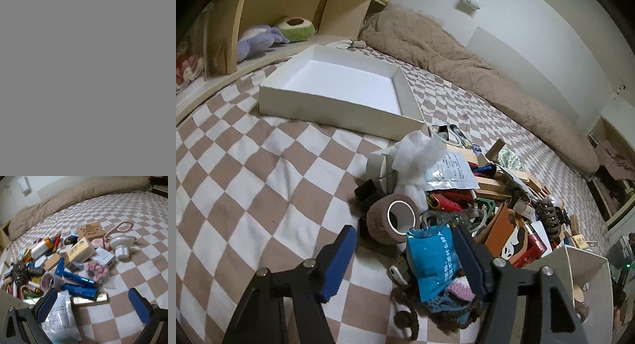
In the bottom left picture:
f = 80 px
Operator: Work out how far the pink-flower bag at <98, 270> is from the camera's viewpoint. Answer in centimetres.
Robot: 14.7 centimetres
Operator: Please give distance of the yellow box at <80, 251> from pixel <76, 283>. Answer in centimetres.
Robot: 6.6 centimetres
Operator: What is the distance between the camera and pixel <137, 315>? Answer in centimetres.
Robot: 8.8 centimetres
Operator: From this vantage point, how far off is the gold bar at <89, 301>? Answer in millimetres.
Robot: 130 millimetres
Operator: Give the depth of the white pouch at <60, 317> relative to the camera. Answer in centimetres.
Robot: 10.6 centimetres
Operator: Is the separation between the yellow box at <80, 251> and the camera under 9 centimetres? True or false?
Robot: False
